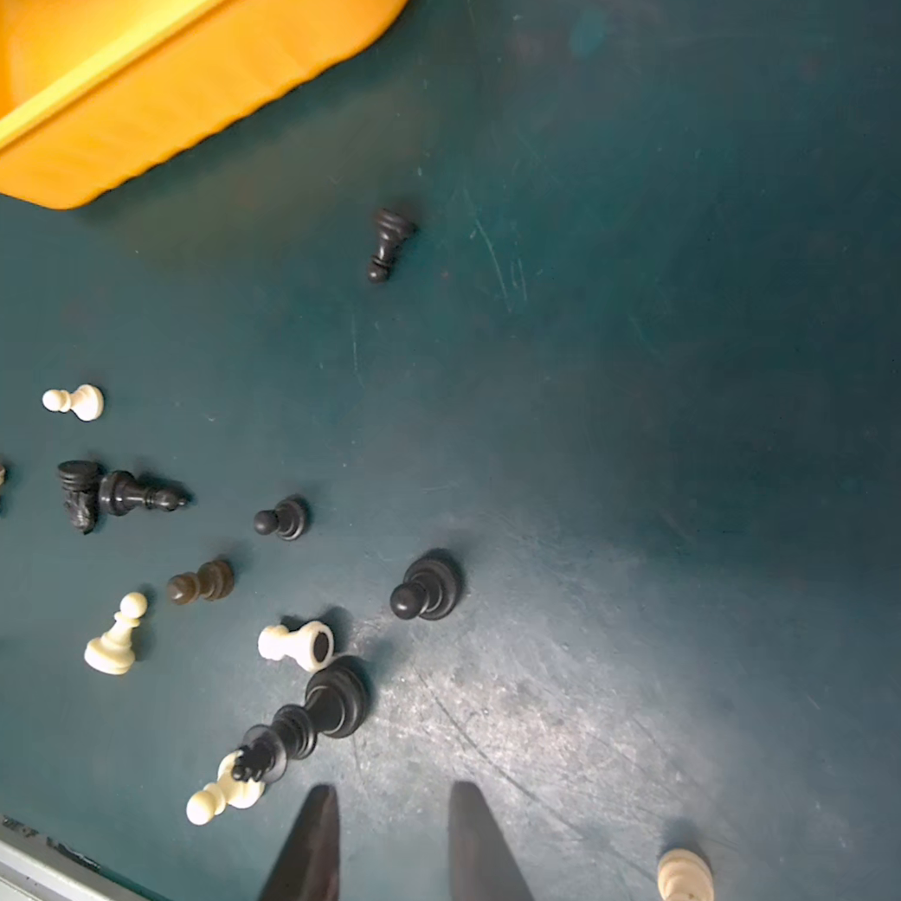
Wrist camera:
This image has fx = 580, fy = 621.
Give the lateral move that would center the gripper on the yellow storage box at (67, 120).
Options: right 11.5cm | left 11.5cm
left 11.5cm

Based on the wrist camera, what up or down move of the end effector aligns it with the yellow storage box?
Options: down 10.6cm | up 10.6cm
up 10.6cm

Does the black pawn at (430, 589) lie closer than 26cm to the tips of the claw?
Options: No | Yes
Yes

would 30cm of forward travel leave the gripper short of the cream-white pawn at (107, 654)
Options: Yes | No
No

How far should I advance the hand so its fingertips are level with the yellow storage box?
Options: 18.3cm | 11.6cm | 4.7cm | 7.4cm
18.3cm

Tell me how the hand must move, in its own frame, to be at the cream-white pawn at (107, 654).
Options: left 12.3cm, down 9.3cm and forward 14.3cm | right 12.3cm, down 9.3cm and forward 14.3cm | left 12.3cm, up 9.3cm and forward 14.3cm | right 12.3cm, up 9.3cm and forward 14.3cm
left 12.3cm, down 9.3cm and forward 14.3cm

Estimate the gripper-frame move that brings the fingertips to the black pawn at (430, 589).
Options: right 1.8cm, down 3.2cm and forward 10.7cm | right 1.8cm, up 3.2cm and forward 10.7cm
right 1.8cm, down 3.2cm and forward 10.7cm

